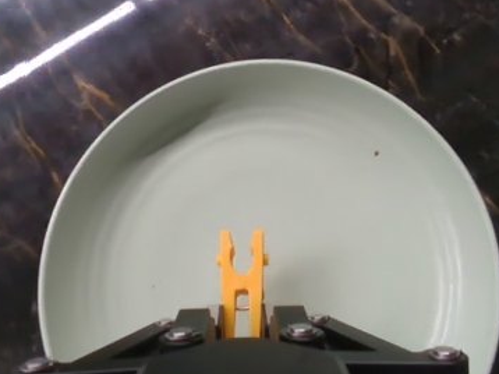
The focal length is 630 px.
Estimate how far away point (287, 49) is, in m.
0.33
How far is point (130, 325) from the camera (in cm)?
28.9
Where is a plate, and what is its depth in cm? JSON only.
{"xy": [268, 145], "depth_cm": 31.2}
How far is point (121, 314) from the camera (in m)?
0.29
